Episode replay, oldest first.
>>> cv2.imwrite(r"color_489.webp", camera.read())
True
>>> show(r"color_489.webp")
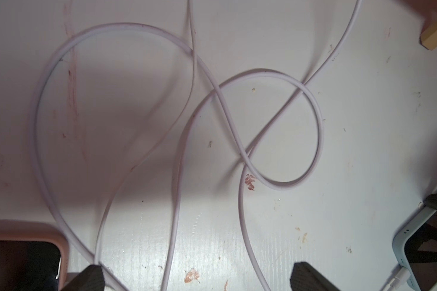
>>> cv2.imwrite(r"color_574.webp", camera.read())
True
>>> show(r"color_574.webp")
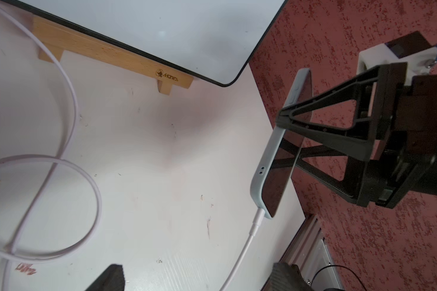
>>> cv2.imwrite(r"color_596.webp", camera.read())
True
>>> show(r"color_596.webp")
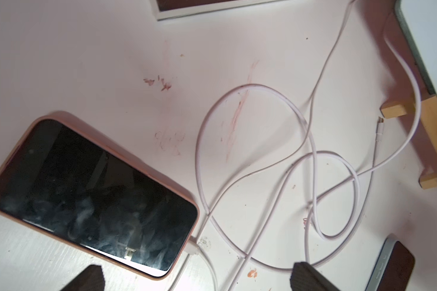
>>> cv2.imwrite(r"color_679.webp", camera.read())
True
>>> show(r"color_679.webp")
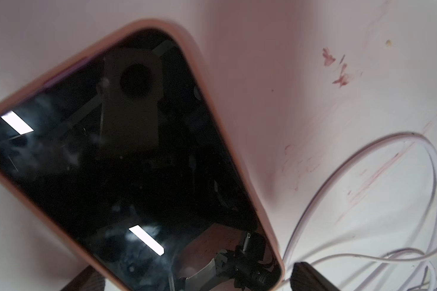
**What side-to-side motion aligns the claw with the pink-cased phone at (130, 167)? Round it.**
It's 1in to the left.

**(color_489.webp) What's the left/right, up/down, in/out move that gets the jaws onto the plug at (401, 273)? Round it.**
Looks like 9in to the right, 5in down and 3in forward.

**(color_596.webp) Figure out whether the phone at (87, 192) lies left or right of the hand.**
Left, as far as I can tell.

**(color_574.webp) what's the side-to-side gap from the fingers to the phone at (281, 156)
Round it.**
Something like 3in to the right.

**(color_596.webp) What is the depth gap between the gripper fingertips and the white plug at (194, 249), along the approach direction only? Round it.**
3in or so.

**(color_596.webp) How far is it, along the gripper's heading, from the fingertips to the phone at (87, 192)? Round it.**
Approx. 3in.

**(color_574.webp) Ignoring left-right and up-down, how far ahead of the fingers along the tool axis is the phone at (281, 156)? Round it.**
4in along the approach axis.

